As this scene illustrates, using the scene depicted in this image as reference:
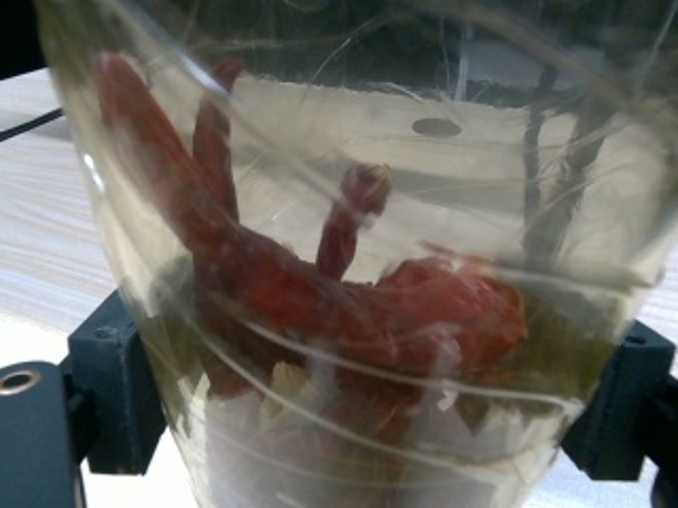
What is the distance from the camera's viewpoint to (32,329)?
0.210 metres

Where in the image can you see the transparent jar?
(365, 212)

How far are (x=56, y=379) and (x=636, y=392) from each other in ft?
0.281

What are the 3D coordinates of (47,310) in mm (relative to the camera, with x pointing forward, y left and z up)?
(221, 147, -28)

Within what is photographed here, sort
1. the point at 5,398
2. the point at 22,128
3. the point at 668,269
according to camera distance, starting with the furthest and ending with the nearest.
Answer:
the point at 22,128 → the point at 668,269 → the point at 5,398

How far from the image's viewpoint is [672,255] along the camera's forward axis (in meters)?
0.270

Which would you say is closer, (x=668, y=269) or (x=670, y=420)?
(x=670, y=420)

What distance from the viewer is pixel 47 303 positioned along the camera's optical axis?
22.4 centimetres

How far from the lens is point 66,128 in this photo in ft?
1.383

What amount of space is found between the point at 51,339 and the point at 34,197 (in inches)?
6.14

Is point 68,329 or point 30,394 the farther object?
point 68,329

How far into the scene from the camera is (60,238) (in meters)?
0.272

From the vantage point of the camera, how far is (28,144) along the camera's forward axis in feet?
1.270

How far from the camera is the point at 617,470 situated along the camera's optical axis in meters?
0.076

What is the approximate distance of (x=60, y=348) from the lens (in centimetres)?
20.1

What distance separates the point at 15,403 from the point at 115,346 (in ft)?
0.047

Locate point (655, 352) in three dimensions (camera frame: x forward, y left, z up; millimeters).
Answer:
(72, -47, -15)
